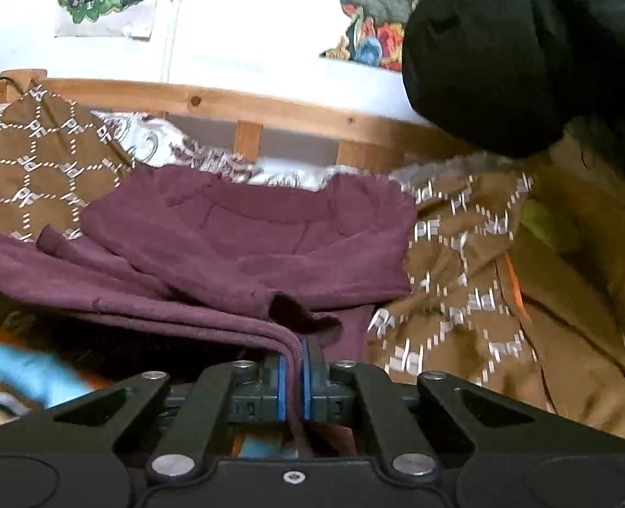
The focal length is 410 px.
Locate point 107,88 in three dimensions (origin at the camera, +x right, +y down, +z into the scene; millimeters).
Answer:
(-405, -330, 695)

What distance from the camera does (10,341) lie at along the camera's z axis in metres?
0.283

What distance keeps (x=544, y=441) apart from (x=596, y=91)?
0.483m

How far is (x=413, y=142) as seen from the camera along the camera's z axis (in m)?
0.714

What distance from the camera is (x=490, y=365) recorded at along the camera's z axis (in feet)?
1.041

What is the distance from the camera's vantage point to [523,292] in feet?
1.379

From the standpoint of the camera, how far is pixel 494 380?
306 mm

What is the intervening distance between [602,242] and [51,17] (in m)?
1.145

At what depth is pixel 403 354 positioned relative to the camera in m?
0.358

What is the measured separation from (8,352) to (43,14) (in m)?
0.847

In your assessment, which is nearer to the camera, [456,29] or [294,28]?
[456,29]

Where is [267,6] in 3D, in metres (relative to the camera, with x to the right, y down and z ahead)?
(-0.082, -0.477, 0.687)

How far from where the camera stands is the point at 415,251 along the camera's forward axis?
0.496 m

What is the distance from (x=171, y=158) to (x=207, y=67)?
0.702 feet

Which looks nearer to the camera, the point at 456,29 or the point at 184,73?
the point at 456,29

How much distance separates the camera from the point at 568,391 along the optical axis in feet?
0.917

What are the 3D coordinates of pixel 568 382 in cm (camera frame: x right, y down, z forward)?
(22.3, 11.1, 29.3)

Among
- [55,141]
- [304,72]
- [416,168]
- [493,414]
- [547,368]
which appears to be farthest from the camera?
[304,72]

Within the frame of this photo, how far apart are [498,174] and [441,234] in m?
0.117

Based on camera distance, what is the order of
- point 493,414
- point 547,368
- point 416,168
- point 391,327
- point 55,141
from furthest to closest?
1. point 416,168
2. point 55,141
3. point 391,327
4. point 547,368
5. point 493,414

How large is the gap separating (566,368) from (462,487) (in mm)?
357

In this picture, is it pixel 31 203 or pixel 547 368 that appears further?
pixel 31 203

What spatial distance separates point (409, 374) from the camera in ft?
1.130
